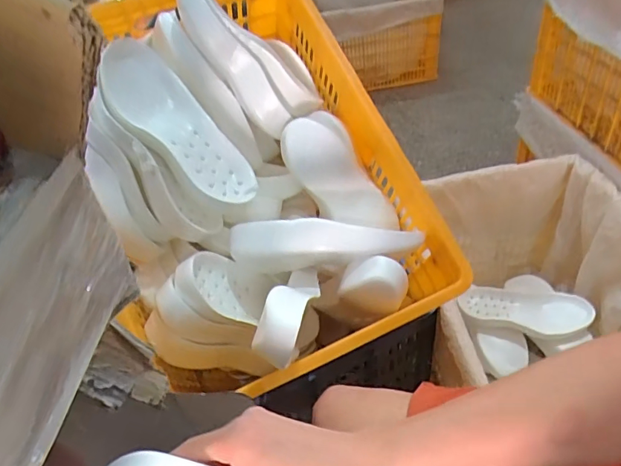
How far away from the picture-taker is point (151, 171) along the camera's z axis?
2.124ft

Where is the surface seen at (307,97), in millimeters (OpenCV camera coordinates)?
(-4, -235, 808)

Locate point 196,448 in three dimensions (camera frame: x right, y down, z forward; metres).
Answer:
(-0.075, 0.141, 0.304)

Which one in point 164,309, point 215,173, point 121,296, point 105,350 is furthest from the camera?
point 215,173

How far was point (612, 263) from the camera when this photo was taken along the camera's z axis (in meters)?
0.992

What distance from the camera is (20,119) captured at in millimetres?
301

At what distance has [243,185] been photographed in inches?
27.47

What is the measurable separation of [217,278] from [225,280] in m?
0.017

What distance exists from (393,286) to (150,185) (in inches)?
14.51

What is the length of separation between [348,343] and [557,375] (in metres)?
0.318

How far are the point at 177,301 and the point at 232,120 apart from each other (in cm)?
32.5

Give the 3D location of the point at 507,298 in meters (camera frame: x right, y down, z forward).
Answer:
(0.488, 0.163, 1.129)

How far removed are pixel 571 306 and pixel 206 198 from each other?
0.894 m

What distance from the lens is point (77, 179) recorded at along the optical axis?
0.299 meters

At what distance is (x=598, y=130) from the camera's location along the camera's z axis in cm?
114.3

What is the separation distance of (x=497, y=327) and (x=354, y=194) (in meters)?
0.582

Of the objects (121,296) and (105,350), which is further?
(105,350)

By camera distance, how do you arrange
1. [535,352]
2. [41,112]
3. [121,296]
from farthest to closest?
[535,352] > [121,296] > [41,112]

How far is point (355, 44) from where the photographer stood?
8.253 ft

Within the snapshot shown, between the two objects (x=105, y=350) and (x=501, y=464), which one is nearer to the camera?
(x=501, y=464)

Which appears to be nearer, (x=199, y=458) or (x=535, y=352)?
(x=199, y=458)

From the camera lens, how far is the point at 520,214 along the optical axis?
121.2 centimetres

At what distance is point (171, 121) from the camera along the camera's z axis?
681 millimetres
